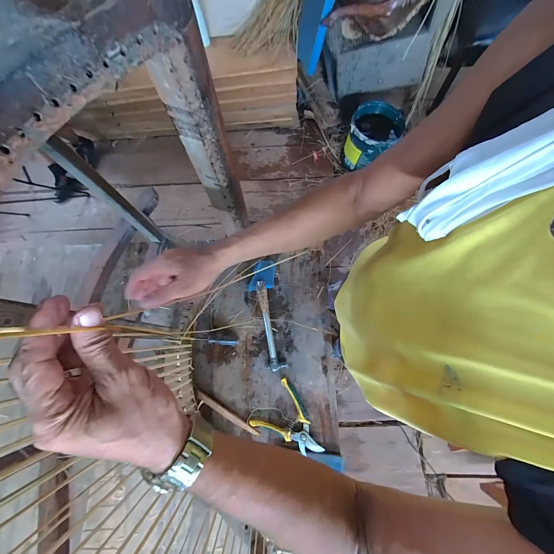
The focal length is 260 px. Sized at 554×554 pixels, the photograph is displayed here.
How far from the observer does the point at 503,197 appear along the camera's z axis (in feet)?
0.583

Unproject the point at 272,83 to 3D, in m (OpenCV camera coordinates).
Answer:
(-0.027, -1.099, 1.448)

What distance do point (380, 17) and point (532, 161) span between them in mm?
1491

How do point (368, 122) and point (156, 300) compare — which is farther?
point (368, 122)

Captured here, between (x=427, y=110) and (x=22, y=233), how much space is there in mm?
2659

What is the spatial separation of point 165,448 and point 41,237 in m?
1.994

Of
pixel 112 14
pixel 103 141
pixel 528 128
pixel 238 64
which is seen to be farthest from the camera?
pixel 103 141

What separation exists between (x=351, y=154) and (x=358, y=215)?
1298 millimetres

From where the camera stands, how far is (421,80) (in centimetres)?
145.8

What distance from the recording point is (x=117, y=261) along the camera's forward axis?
747 mm

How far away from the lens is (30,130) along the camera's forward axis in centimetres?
19.6

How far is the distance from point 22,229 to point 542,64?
2288 millimetres

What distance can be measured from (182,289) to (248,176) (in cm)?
140.5

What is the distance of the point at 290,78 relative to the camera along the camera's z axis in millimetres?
1423

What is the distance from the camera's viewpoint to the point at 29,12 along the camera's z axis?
0.603ft

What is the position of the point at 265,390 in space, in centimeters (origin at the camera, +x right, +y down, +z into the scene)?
(-3.0, 29.6, 66.6)

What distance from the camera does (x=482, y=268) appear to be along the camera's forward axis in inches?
7.96

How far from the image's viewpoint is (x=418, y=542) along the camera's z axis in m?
0.203

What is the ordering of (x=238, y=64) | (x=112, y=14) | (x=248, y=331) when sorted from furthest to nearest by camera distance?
(x=238, y=64) → (x=248, y=331) → (x=112, y=14)

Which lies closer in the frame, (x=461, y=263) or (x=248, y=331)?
(x=461, y=263)

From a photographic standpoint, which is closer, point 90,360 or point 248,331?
point 90,360

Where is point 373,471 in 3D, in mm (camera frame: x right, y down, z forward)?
(444, 896, 1178)

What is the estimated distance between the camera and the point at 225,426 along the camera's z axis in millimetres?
639
